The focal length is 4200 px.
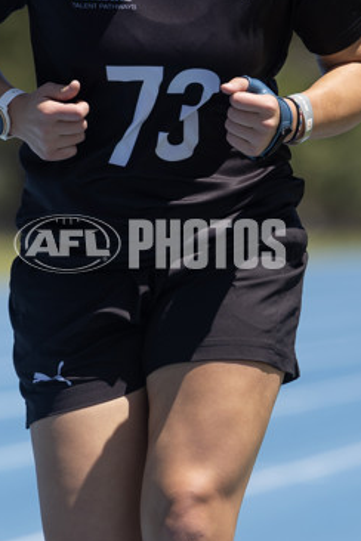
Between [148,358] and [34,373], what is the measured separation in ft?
0.89

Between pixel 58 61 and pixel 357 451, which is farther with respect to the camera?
pixel 357 451

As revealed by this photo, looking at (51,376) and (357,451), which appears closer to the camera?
(51,376)

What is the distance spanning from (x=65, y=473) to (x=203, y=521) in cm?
44

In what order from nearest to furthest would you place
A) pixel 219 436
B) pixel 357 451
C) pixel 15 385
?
pixel 219 436
pixel 357 451
pixel 15 385

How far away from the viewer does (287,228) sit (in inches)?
338

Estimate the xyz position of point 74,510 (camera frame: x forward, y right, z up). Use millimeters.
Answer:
(8346, -210, -477)

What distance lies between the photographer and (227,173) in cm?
843

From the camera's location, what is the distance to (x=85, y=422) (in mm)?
8306

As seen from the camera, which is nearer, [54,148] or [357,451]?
[54,148]

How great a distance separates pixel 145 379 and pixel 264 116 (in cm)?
71

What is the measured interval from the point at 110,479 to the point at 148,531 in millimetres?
234

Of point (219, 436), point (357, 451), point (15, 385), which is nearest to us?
point (219, 436)

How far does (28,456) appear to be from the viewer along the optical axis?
887 inches

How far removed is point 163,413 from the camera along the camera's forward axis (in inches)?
324

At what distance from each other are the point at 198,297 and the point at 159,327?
3.9 inches

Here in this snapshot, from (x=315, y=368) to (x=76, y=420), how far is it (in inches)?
962

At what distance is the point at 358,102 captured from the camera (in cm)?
864

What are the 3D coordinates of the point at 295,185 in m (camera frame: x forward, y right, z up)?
(8.74, 0.24, 0.18)

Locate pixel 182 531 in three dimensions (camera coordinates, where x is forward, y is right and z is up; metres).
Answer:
(7.98, 0.00, -0.50)

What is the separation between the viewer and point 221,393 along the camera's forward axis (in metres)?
8.14

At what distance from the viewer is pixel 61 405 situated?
329 inches

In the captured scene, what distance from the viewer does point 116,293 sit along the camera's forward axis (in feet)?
27.4
